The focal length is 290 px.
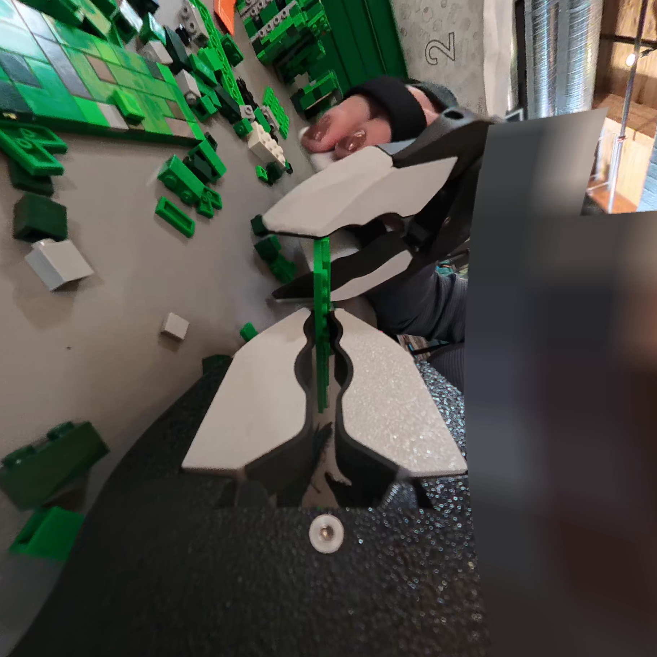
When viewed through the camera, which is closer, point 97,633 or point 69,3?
point 97,633

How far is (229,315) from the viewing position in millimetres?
137

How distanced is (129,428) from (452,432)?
0.090 metres

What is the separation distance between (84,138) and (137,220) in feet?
0.093

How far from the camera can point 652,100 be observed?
332.7 centimetres

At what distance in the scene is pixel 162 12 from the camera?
0.157 meters

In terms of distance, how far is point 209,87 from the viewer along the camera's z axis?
16.2 cm

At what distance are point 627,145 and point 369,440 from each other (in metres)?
5.487

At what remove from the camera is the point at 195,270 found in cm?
12.5

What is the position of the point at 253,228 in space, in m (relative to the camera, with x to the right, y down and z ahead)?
(-0.046, -0.061, 0.177)

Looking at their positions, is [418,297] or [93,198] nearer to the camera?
[93,198]

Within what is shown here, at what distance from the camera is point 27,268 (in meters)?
0.073

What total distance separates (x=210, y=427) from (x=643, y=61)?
5518 mm

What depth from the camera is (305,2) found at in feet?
0.835

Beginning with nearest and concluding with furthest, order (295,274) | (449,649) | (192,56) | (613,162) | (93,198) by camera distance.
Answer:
(449,649) → (93,198) → (192,56) → (295,274) → (613,162)

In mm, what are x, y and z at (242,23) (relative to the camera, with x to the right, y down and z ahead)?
(-76, -267, 257)

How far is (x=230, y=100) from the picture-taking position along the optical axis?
0.182 meters

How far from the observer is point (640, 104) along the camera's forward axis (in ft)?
11.412

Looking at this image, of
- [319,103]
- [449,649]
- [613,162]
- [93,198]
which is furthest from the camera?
[613,162]

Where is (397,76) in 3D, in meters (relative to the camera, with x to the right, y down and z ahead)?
(0.100, -0.366, 0.428)

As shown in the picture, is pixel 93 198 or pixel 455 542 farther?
pixel 93 198

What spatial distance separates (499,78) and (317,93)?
23.1 cm

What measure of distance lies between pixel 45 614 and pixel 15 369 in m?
0.051
